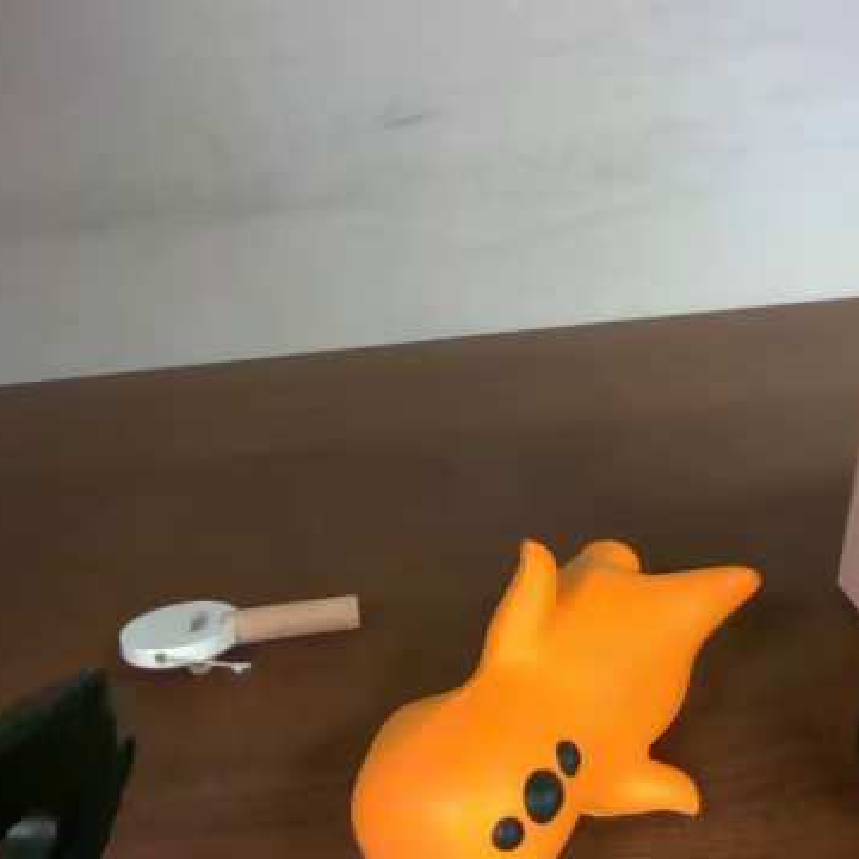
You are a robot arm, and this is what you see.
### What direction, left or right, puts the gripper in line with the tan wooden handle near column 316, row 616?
left

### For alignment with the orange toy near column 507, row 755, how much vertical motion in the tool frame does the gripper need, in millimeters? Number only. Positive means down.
102

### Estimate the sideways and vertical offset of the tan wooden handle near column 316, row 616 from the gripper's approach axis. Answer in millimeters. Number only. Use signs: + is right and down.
-81, 151

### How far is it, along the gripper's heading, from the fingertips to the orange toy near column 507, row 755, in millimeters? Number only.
82

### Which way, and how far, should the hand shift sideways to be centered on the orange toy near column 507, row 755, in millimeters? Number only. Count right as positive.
2

